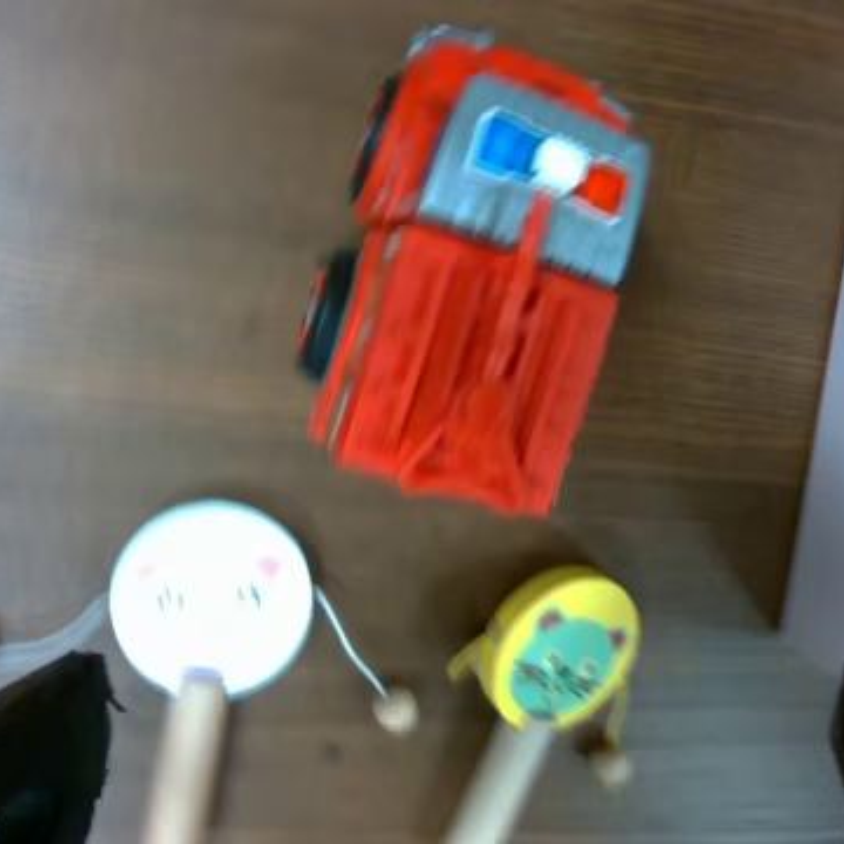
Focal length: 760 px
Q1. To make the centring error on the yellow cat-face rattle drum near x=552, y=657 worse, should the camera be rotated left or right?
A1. Left.

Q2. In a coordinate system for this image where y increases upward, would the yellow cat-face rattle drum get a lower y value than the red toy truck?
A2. Yes.

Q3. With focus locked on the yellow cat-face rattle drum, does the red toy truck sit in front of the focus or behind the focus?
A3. In front of the focus.

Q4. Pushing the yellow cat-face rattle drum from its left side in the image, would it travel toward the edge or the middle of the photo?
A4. The edge.

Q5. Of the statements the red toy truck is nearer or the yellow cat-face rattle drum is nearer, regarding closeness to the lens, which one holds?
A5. The red toy truck is nearer.

